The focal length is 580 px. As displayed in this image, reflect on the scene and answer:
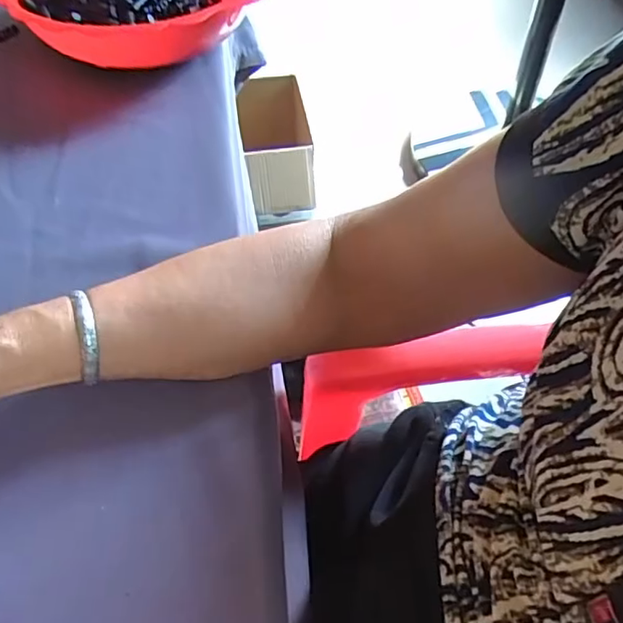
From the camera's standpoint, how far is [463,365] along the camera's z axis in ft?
1.303

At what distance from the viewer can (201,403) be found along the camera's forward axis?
34.4 cm

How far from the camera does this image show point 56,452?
0.324 meters

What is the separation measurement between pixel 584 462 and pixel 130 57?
18.68 inches

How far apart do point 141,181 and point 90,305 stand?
0.591 ft

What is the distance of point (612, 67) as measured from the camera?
219 mm

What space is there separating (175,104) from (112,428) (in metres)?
0.311

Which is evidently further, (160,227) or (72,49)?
(72,49)

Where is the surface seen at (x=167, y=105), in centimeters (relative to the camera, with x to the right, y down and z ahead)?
(-12.8, -18.3, 51.3)

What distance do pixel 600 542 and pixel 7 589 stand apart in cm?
27.2

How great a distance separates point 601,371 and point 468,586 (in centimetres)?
11.5

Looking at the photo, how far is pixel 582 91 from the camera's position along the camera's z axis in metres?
0.228

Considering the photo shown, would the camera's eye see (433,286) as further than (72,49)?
No

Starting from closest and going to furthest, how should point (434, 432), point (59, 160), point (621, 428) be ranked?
point (621, 428) → point (434, 432) → point (59, 160)

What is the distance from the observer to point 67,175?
464mm

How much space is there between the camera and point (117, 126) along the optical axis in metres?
0.507

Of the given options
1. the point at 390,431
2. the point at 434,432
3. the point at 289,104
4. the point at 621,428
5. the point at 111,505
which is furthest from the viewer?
the point at 289,104

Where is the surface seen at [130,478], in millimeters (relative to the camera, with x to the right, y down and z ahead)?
(-99, 91, 320)

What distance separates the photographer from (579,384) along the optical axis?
235 millimetres

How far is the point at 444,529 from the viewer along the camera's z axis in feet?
0.940

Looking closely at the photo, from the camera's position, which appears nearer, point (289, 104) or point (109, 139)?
point (109, 139)

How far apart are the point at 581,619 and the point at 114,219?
38.7 cm

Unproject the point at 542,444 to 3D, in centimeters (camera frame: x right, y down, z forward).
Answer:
(9.5, 5.5, 23.7)
